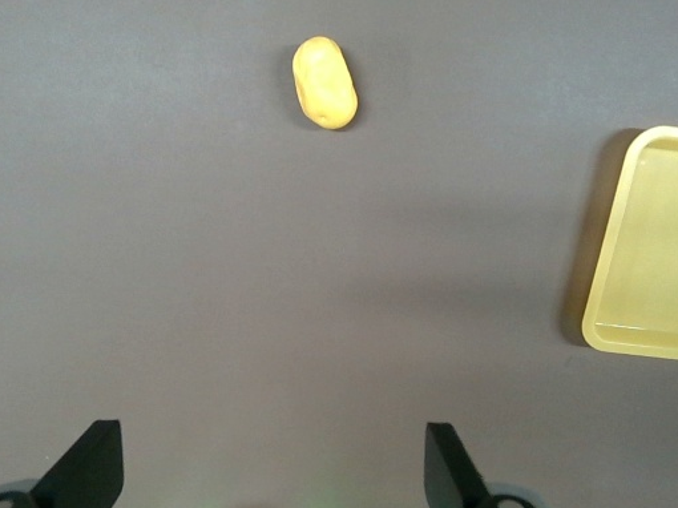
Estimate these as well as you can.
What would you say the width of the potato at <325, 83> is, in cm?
~5.8 cm
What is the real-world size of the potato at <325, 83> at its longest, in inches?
~3.7 in
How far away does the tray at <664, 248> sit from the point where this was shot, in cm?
~60.2 cm
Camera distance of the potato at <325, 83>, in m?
~0.513 m
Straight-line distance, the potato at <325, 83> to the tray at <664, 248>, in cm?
~44.3 cm
